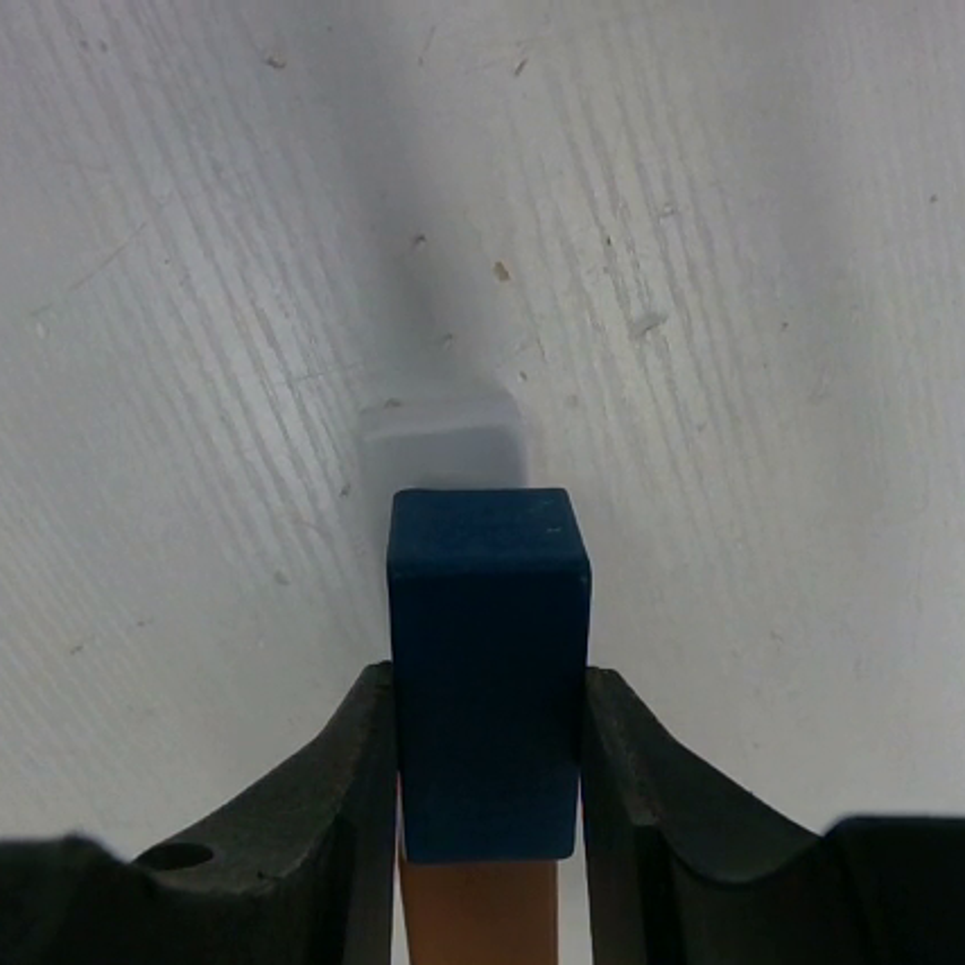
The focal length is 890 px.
object length the dark blue block at (487, 570):
6.2 centimetres
the brown block at (477, 916)/the dark blue block at (487, 570) farther from lens:
The brown block
width (the dark blue block at (487, 570)):
2.9 centimetres
